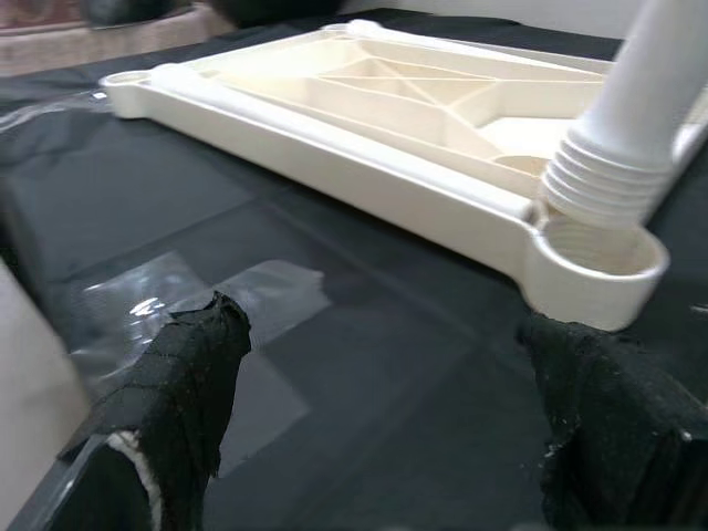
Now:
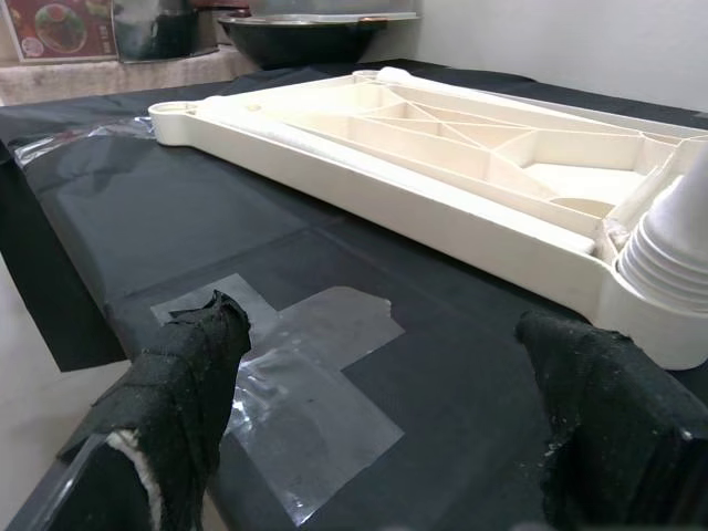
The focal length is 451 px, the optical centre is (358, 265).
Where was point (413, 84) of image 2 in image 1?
[381, 37]
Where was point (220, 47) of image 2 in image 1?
[195, 5]
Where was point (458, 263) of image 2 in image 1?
[399, 230]
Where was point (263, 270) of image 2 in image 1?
[202, 247]
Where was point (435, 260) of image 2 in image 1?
[376, 228]
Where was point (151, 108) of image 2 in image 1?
[104, 80]
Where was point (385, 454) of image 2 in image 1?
[289, 429]
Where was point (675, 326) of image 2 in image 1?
[589, 291]
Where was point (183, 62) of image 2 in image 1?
[156, 24]
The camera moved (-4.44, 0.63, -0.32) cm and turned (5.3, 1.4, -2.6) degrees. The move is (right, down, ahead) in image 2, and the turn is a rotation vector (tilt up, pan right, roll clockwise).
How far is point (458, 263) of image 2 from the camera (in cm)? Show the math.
In image 1: (399, 230)
Lens distortion: small
With the camera's turn undone = (399, 230) rotated by (-5.3, -1.4, 2.6) degrees = (388, 273)
Disparity in x = 388 - 458 = -70 px
Pixels from centre = 388 - 358 = 30 px
Depth = (focal length * move right - pixels from centre * move ahead) / disparity = (451 * (-4.44) - 30 * (-0.32)) / (-70) = (-2002.44 - (-9.6)) / (-70) = -1992.84 / (-70) = 28.5 cm
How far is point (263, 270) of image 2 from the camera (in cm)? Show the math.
In image 1: (202, 247)
Lens distortion: small
With the camera's turn undone = (202, 247) rotated by (-5.3, -1.4, 2.6) degrees = (190, 281)
Disparity in x = 190 - 263 = -73 px
Pixels from centre = 190 - 358 = -168 px
Depth = (focal length * move right - pixels from centre * move ahead) / disparity = (451 * (-4.44) - (-168) * (-0.32)) / (-73) = (-2002.44 - 53.76) / (-73) = -2056.2 / (-73) = 28.2 cm
